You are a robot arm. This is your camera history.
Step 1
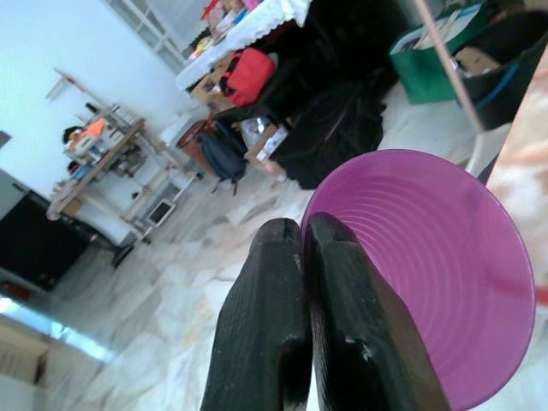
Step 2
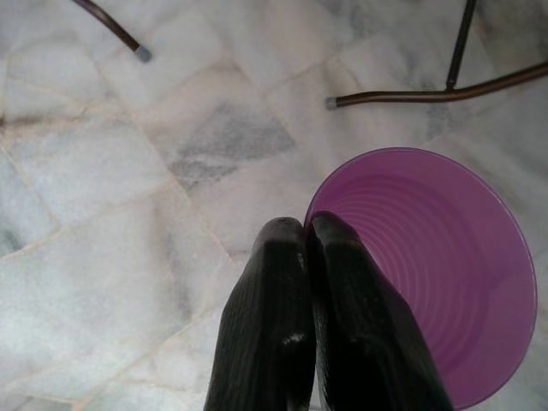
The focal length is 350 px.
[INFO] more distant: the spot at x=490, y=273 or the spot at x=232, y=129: The spot at x=232, y=129
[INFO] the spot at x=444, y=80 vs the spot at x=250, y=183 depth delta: 11.4 cm
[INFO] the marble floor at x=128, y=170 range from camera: 71.8 cm
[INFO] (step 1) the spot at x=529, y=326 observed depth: 9.5 cm
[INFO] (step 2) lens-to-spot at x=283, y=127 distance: 78.8 cm
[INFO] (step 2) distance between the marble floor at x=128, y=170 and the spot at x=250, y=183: 25.1 cm
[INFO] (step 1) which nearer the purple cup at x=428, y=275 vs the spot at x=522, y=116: The purple cup at x=428, y=275
